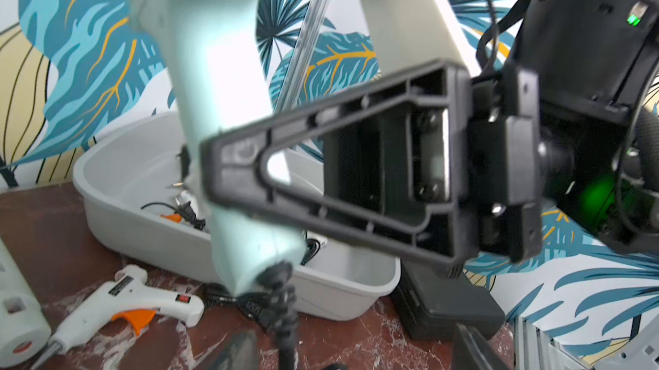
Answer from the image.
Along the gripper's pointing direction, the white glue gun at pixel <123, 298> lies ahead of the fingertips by 7.4 inches.
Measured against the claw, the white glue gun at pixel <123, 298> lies left.
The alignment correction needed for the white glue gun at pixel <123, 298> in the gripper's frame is 9.9 inches to the left and 7.8 inches down.
